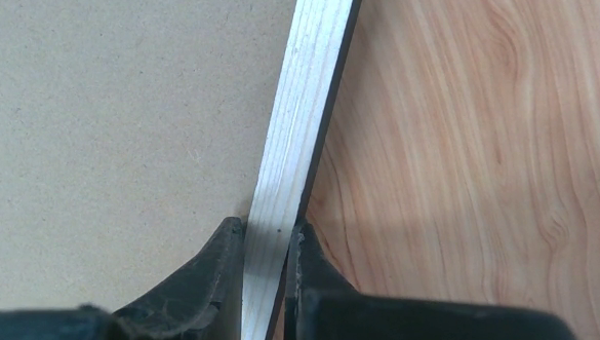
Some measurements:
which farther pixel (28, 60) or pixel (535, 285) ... Pixel (28, 60)
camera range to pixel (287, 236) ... 13 centimetres
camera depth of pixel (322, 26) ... 12 centimetres
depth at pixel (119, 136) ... 16 centimetres
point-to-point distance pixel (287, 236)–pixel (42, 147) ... 11 centimetres
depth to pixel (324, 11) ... 12 centimetres
